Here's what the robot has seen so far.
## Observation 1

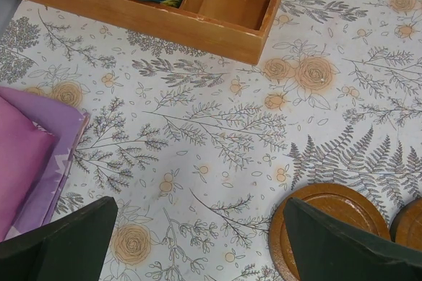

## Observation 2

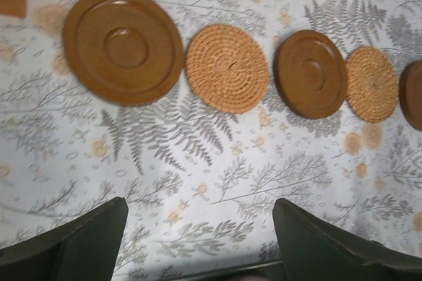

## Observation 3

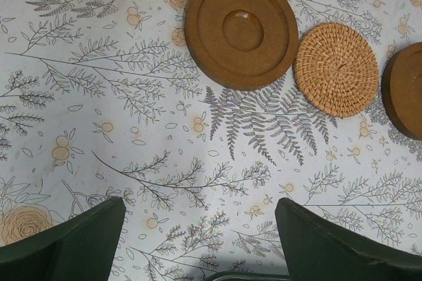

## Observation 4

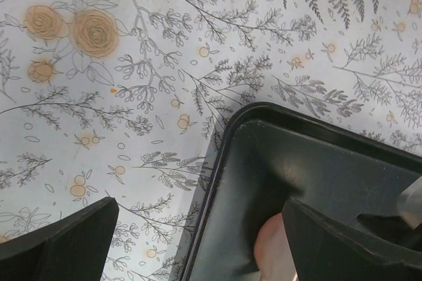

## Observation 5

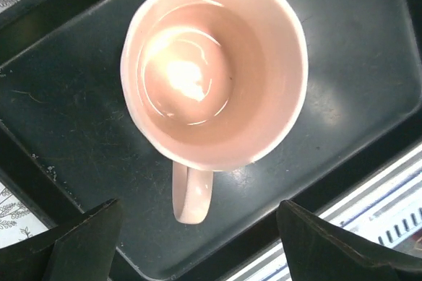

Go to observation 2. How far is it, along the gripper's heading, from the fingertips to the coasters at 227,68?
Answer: Something like 19.6 centimetres.
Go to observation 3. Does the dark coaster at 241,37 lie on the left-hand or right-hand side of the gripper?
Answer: Right.
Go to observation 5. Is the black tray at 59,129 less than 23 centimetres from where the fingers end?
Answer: Yes
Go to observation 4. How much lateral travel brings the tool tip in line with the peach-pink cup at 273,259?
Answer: 6.4 centimetres right.
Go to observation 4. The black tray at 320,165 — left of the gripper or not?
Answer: No
